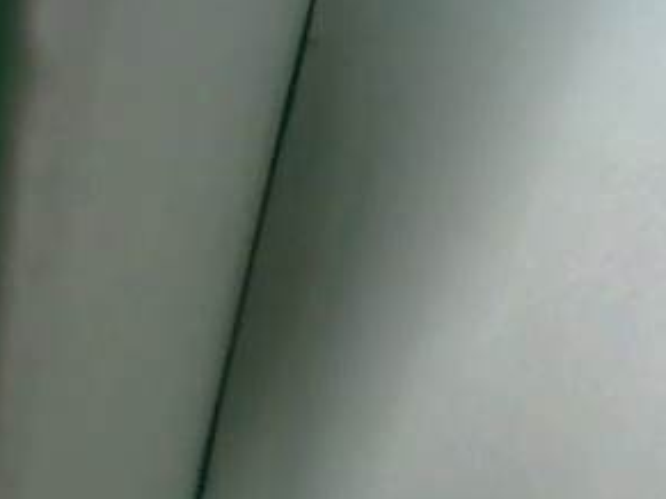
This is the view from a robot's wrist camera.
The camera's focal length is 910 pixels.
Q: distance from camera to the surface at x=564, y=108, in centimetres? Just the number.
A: 5.3
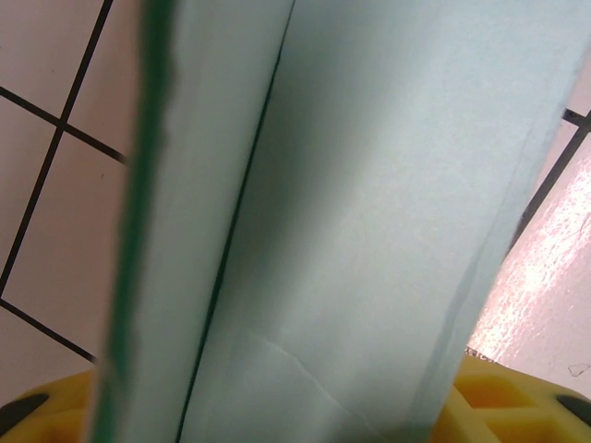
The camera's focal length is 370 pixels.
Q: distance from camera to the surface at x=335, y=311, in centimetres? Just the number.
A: 6.0
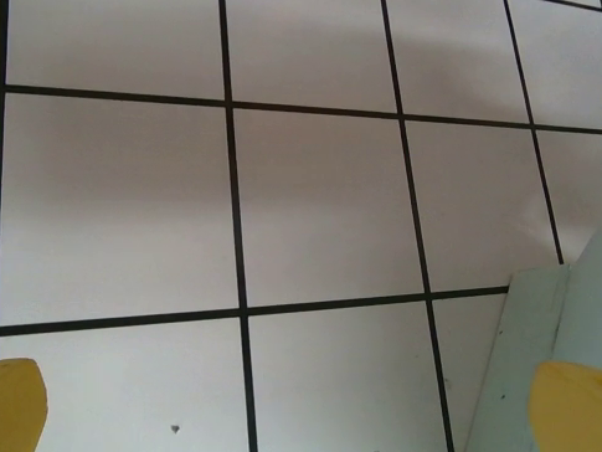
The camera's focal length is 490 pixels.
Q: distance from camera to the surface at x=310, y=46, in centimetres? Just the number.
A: 26.3
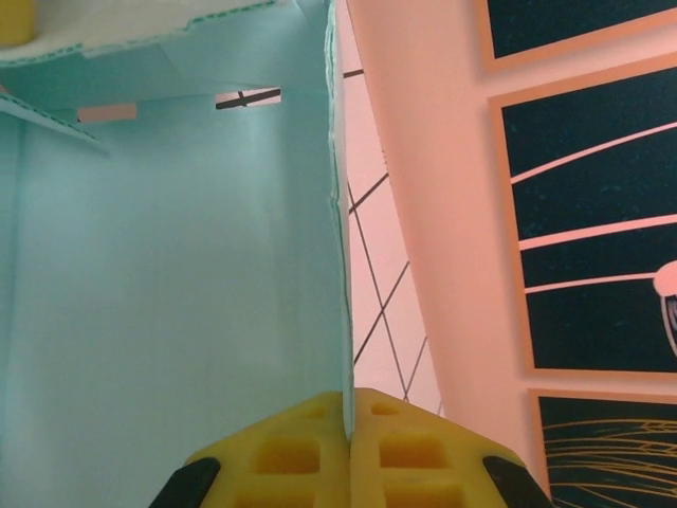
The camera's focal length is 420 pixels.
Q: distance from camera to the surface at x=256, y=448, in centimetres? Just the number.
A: 6.8
